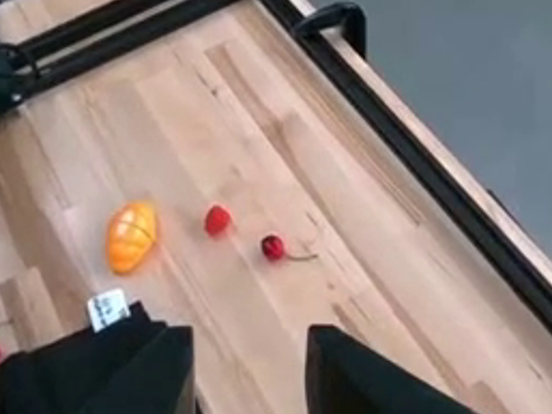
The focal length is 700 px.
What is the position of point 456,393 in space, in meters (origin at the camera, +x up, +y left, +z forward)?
(-0.150, -0.141, 0.571)

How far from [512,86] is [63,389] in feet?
5.189

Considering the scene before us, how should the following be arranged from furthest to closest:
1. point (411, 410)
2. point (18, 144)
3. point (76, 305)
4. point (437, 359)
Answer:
point (18, 144), point (76, 305), point (437, 359), point (411, 410)

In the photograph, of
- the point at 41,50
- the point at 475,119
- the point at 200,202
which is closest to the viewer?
the point at 200,202

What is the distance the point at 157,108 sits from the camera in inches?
30.16

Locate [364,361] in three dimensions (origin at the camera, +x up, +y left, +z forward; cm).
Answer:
(-2.0, -1.1, 9.3)

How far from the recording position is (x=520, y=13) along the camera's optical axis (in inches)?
79.44

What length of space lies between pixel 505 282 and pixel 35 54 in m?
0.574

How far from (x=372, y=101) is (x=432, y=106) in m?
1.160

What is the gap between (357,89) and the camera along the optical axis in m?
0.750

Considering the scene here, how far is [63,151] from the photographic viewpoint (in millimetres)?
742

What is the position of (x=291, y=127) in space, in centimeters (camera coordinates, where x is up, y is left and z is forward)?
(8.2, -1.3, 73.6)

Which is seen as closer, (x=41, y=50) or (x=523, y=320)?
(x=523, y=320)

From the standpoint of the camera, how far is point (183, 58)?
80.6 centimetres

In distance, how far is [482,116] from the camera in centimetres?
182.3

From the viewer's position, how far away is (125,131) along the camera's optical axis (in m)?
0.749

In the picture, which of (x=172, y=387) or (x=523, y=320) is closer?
(x=172, y=387)

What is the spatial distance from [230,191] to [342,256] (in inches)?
5.12

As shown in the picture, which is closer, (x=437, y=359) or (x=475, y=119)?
(x=437, y=359)

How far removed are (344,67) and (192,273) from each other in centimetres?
28.4

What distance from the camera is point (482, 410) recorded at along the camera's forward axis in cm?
56.3

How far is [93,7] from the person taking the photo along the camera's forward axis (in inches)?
33.84

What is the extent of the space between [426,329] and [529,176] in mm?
1211
